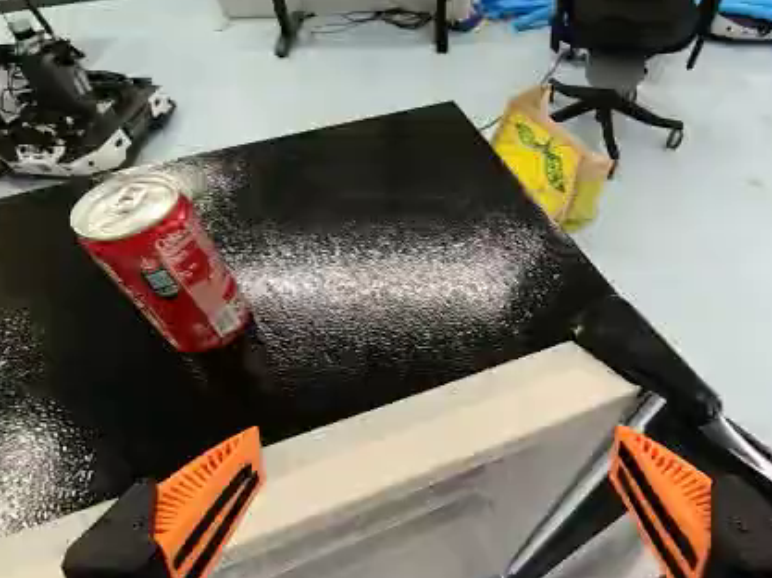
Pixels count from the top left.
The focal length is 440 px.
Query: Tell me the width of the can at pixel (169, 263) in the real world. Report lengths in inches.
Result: Something like 2 inches.
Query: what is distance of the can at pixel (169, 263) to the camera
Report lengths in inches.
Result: It's 9 inches away.
